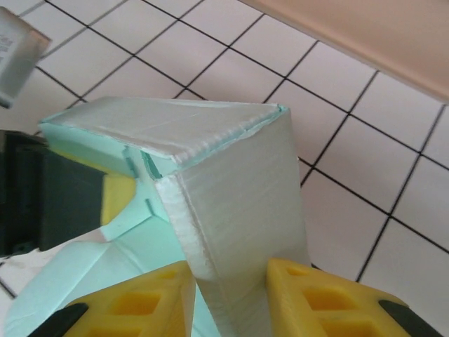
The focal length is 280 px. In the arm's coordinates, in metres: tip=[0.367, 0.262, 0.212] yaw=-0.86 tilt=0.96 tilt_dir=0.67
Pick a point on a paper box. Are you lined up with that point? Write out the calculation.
Paper box: pixel (231, 182)
Spot straight below the gripper: (230, 273)
Gap right in the image: about -0.001 m
Gap up in the image: about 0.021 m
Image right, in the arm's axes = (cos(yaw), sin(yaw)) = (cos(-0.86), sin(-0.86)) = (0.652, -0.758)
Image up, in the arm's axes = (-sin(yaw), cos(yaw)) = (0.758, 0.652)
Move = gap right * image right + gap up * image up = -0.001 * (0.652, -0.758) + 0.021 * (0.758, 0.652) = (0.015, 0.014) m
Target = tip + move = (0.367, 0.262) + (0.015, 0.014) = (0.382, 0.276) m
Distance to move = sqrt(0.015^2 + 0.014^2) = 0.021 m
Lined up (within 0.02 m)? 0.021 >= 0.02, so no
